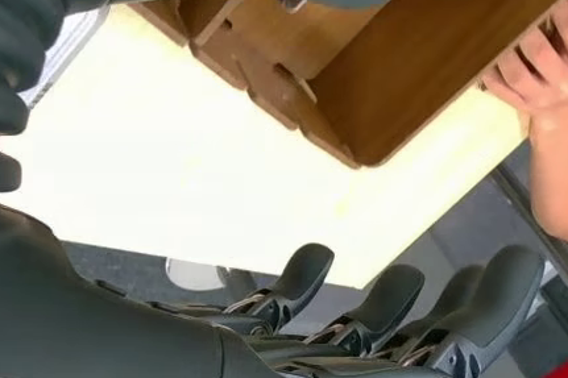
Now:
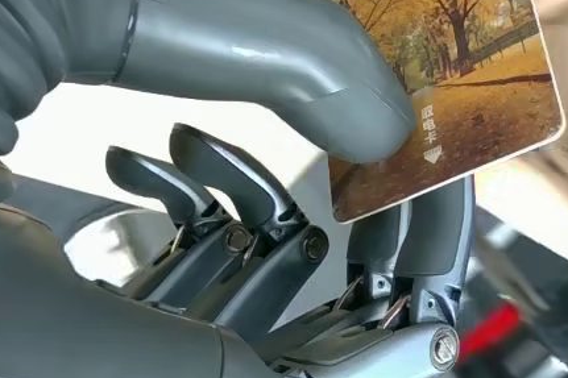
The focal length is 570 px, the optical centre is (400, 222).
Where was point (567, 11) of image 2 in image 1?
out of view
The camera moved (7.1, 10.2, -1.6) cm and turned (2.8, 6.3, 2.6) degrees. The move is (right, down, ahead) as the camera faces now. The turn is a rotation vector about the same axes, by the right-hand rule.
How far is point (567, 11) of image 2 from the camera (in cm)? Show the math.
Same point in image 1: out of view, so can't triangulate
Estimated depth ≈ 83.6 cm
